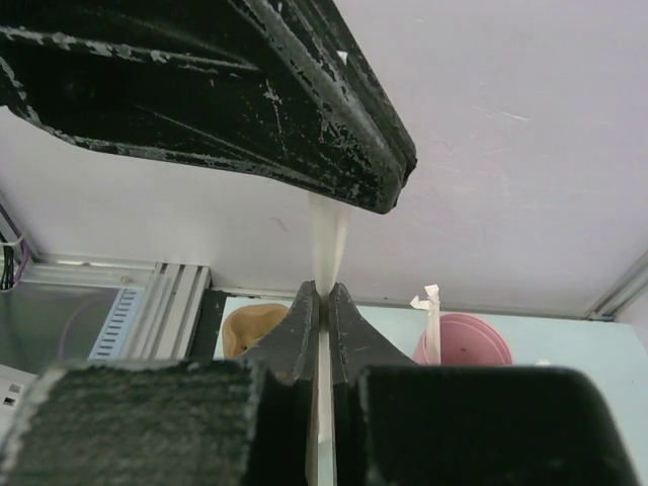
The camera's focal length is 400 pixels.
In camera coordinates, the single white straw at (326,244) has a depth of 15.2 centimetres.
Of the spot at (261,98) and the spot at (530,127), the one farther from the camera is the spot at (530,127).
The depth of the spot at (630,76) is 43.7 centimetres.
